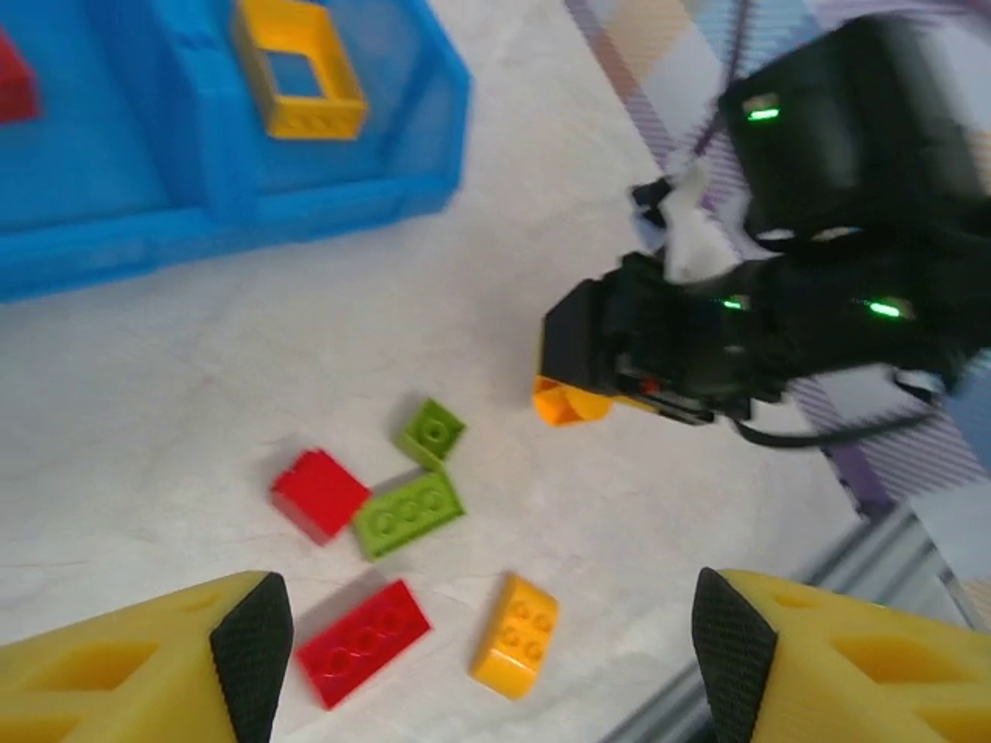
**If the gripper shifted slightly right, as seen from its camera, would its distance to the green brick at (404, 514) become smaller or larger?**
larger

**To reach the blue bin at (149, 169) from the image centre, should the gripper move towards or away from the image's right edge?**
away from

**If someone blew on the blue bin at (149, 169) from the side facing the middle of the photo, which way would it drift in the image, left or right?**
left

